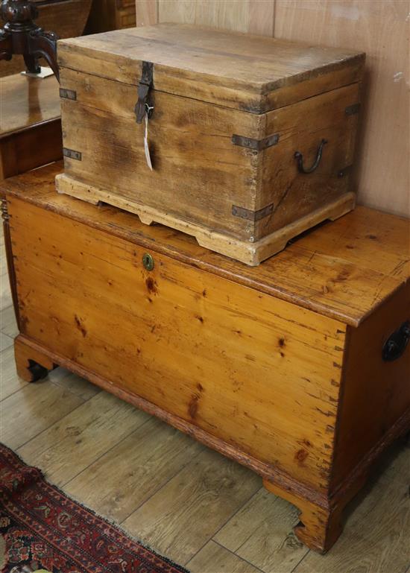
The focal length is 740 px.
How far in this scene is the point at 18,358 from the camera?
2.16 metres

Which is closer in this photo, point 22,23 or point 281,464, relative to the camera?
point 281,464

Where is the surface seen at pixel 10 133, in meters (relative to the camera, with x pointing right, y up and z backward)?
(-0.50, 0.39, -1.92)

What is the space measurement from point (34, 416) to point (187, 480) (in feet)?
1.61

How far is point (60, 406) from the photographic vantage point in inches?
81.8

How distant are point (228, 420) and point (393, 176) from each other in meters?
0.68

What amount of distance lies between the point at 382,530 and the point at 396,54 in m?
1.05

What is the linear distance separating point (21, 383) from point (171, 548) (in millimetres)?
764

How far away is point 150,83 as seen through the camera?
1521mm

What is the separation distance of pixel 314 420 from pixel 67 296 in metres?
0.76

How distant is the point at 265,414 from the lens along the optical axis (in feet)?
5.27

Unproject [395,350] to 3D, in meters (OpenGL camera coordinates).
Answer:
(0.41, -0.14, -1.61)

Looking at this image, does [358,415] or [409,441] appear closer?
[358,415]

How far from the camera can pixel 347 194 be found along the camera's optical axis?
5.67 feet

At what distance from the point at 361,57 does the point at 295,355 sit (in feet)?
2.13

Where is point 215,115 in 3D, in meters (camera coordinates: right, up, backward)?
(0.02, 0.34, -1.46)

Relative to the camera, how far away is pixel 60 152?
2092 millimetres

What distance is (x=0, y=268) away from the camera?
9.11ft

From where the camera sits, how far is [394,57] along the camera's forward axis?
161cm

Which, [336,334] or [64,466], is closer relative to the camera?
[336,334]

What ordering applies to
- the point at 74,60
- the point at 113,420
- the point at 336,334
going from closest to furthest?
the point at 336,334 → the point at 74,60 → the point at 113,420

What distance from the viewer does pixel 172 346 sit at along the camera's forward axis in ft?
5.69

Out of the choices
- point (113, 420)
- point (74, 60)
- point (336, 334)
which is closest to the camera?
point (336, 334)
